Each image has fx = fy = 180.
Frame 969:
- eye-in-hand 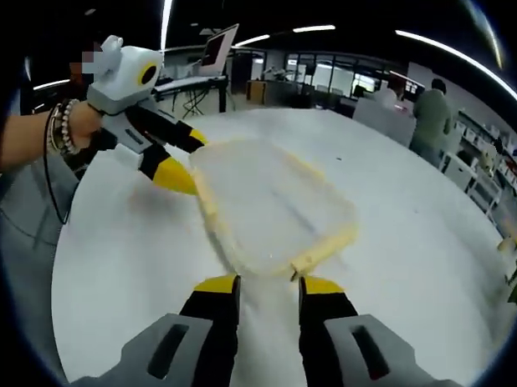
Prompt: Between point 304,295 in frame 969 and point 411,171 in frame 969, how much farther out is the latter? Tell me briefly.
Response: About 32 cm further away.

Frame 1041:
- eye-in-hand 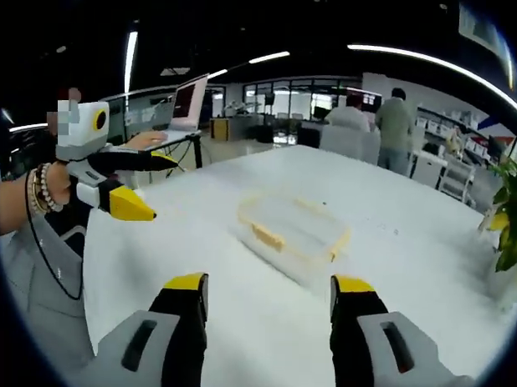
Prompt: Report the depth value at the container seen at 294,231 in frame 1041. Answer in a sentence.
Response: I'd estimate 35 cm.

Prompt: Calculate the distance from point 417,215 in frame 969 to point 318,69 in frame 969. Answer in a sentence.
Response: My estimate is 608 cm.

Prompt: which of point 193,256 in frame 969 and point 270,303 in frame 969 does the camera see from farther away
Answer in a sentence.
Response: Point 193,256 in frame 969 is deeper.

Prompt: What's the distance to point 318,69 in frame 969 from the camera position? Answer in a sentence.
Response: It's roughly 445 cm from the lens.

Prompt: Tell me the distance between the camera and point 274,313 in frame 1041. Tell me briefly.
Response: 19 cm or so.

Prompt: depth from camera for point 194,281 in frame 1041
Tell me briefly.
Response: 9 cm.

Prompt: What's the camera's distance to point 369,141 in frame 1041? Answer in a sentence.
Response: It's about 108 cm away.

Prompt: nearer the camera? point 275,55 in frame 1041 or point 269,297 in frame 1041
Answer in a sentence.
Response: Point 269,297 in frame 1041 is nearer.

